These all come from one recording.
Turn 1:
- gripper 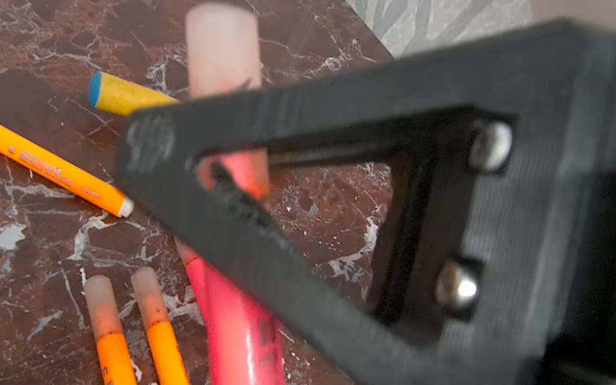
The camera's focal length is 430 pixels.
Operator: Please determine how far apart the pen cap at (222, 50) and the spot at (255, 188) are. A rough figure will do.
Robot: 0.03 metres
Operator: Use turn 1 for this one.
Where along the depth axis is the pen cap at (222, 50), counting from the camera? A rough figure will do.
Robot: 0.09 metres
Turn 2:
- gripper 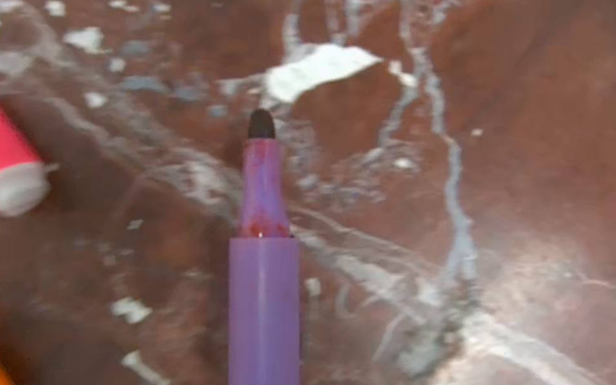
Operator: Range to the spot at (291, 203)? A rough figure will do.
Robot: 0.11 metres
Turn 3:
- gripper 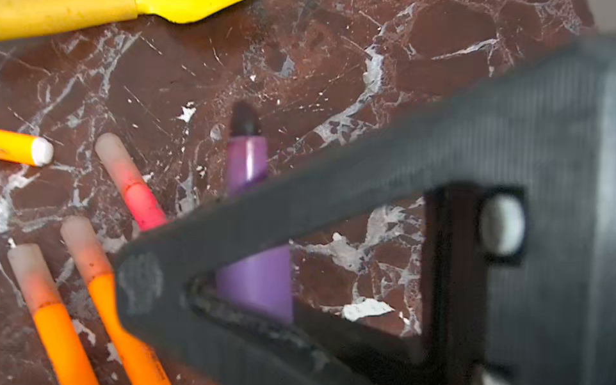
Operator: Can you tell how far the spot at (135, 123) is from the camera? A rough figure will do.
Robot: 0.27 metres
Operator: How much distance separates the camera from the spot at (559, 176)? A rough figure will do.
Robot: 0.05 metres
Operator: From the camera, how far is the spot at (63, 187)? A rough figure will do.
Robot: 0.24 metres
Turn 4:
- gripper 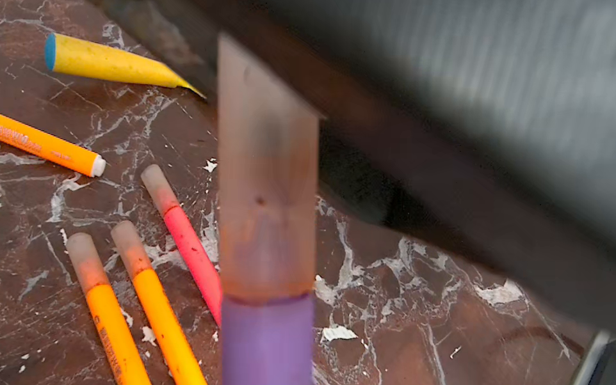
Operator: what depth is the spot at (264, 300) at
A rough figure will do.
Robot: 0.06 metres
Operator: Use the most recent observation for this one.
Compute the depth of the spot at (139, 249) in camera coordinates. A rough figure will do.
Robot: 0.26 metres
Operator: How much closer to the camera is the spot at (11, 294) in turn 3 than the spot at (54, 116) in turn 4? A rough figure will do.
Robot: 0.10 metres
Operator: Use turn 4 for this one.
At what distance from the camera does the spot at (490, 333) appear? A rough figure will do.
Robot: 0.38 metres
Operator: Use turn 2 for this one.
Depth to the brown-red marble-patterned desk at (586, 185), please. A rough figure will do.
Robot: 0.11 metres
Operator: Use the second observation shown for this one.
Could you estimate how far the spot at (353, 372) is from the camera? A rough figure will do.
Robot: 0.10 metres
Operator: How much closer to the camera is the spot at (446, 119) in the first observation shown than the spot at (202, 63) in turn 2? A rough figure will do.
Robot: 0.03 metres
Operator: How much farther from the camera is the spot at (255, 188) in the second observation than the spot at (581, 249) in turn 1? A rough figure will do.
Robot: 0.02 metres
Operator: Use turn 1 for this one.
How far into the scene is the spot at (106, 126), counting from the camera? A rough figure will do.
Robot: 0.33 metres
